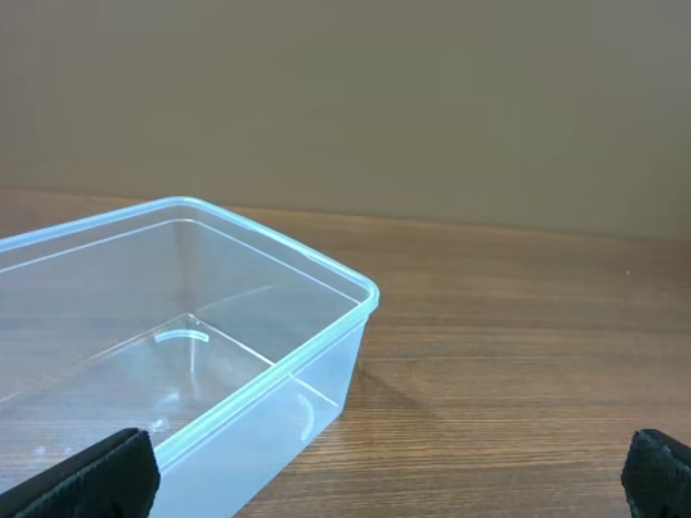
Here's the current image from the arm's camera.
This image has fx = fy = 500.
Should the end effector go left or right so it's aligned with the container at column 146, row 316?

Left.

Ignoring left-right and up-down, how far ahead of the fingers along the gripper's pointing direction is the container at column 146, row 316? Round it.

Approximately 0.24 meters.

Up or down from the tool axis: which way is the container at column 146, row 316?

Down.

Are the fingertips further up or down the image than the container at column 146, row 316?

Down.

